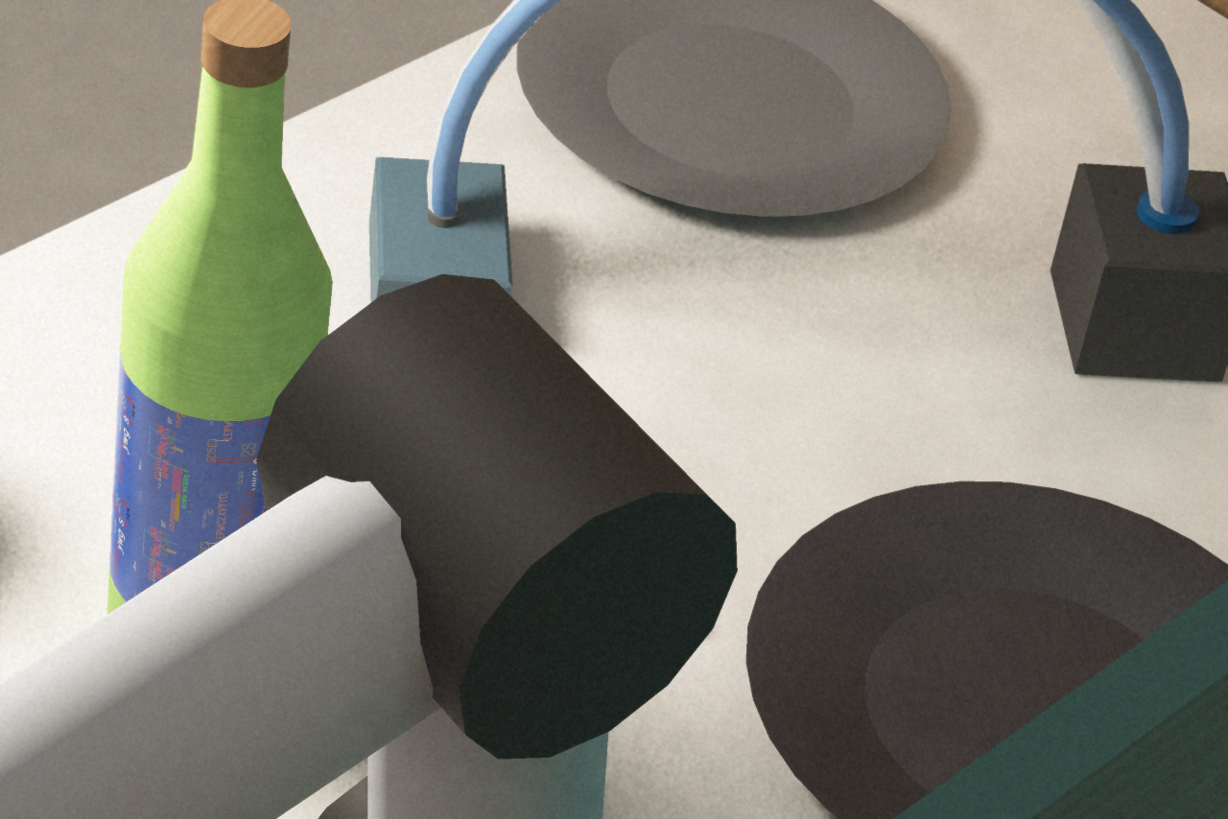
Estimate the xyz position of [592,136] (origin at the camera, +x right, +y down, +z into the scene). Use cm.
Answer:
(-1.0, -12.8, 171.5)

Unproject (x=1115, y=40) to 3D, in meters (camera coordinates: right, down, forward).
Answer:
(0.216, -0.159, 1.577)

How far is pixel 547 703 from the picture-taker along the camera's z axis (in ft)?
3.29

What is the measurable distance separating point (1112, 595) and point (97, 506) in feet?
1.39

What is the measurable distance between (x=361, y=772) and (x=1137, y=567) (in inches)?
13.75

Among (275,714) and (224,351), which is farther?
(224,351)

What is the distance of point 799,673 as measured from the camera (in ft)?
4.81

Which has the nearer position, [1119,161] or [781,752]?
[781,752]

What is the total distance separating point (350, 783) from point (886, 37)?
564 millimetres

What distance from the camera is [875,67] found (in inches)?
70.42

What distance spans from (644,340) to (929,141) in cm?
20.2

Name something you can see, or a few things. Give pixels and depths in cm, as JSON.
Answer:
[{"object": "bottle", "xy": [213, 314], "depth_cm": 130.3}]

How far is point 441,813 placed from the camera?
106.6cm

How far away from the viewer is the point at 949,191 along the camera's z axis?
173.9 centimetres

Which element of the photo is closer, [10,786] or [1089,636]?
[10,786]

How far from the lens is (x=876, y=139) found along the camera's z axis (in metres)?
1.75

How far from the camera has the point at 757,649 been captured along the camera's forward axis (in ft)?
4.81

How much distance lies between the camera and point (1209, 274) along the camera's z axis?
1612 millimetres
